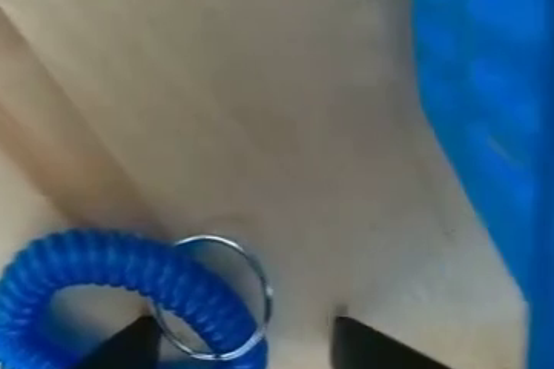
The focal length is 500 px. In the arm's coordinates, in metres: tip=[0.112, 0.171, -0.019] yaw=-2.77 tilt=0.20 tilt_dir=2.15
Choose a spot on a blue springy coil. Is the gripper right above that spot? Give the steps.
Blue springy coil: at (80, 257)
Spot straight below the gripper: (251, 340)
Offset right in the image: about -0.033 m
Offset up in the image: about 0.026 m
Image right, in the arm's axes = (cos(yaw), sin(yaw)) = (cos(-2.77), sin(-2.77)) = (-0.932, -0.363)
Image up, in the arm's axes = (-sin(yaw), cos(yaw)) = (0.363, -0.932)
Move = offset right * image right + offset up * image up = -0.033 * (-0.932, -0.363) + 0.026 * (0.363, -0.932) = (0.040, -0.012) m
New position = tip + move = (0.112, 0.171) + (0.040, -0.012) = (0.152, 0.159) m
Distance to move = sqrt(0.040^2 + (-0.012)^2) = 0.042 m
Lined up (within 0.02 m)? 0.042 >= 0.02, so no
